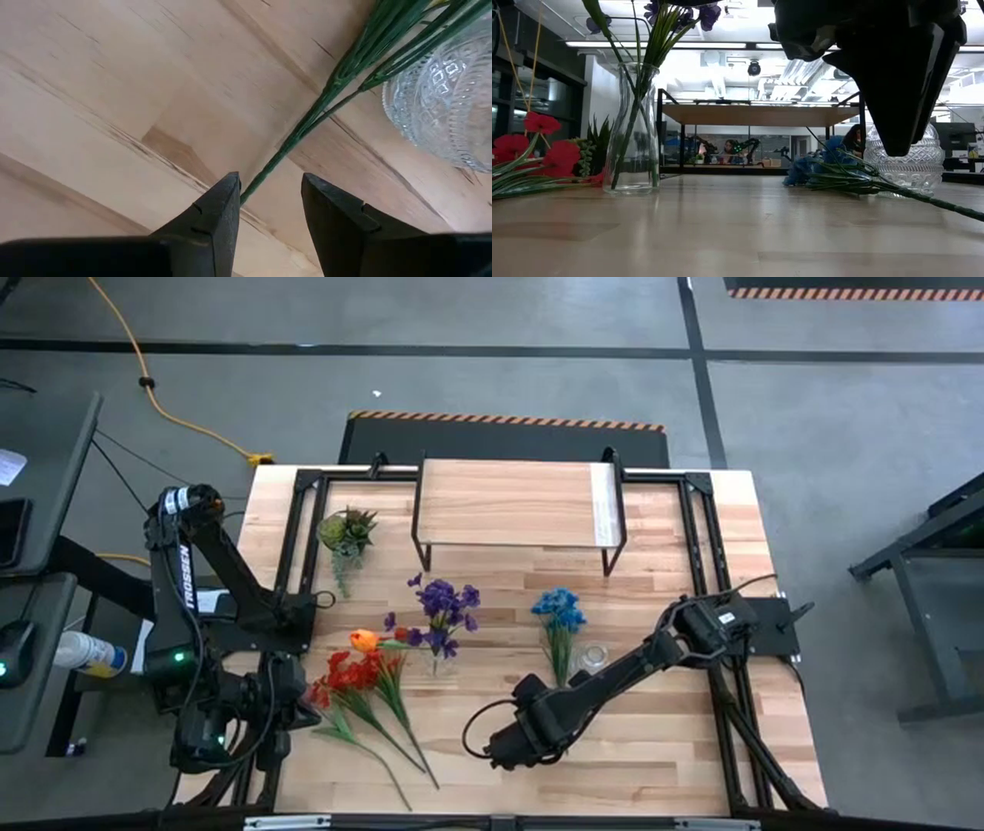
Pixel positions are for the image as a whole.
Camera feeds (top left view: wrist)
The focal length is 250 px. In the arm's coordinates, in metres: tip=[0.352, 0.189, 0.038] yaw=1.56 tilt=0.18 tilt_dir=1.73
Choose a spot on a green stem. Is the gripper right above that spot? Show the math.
Green stem: pixel (284, 150)
Where the gripper would land: (255, 145)
Gap right in the image ≈ 0.018 m
Gap up in the image ≈ -0.004 m
Image right, in the arm's axes = (cos(yaw), sin(yaw)) = (cos(1.56), sin(1.56)) = (0.011, 1.000)
Image up, in the arm's axes = (-sin(yaw), cos(yaw)) = (-1.000, 0.011)
Move = gap right × image right + gap up × image up = 0.018 × (0.011, 1.000) + (-0.004) × (-1.000, 0.011) = (0.004, 0.018) m
Goal = tip + move = (0.352, 0.189) + (0.004, 0.018) = (0.356, 0.207) m
Distance to move = √(0.004² + 0.018²) = 0.018 m
Lined up (within 0.02 m)? 0.018 < 0.02, so yes
